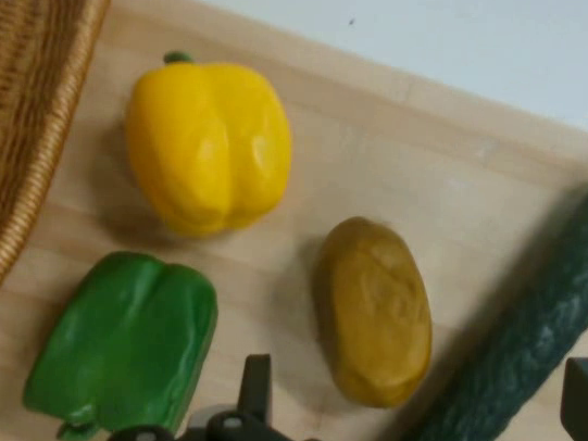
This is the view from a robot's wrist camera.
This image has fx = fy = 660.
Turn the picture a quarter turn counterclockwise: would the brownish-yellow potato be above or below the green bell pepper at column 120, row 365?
above

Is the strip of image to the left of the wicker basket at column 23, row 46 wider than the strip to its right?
no

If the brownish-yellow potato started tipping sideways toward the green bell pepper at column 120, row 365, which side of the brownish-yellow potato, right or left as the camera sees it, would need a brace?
left

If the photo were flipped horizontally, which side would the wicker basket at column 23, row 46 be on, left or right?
right

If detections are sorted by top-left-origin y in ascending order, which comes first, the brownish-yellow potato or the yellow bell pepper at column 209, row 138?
the yellow bell pepper

